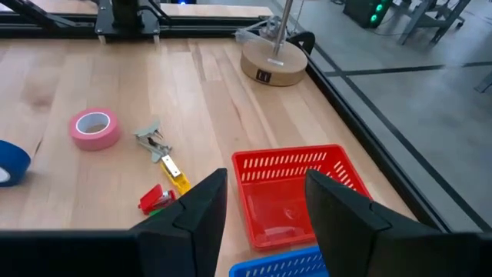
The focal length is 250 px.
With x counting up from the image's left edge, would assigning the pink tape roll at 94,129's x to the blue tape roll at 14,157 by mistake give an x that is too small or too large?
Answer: too large
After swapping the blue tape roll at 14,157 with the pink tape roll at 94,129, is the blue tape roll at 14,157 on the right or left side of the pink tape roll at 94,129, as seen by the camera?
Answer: right
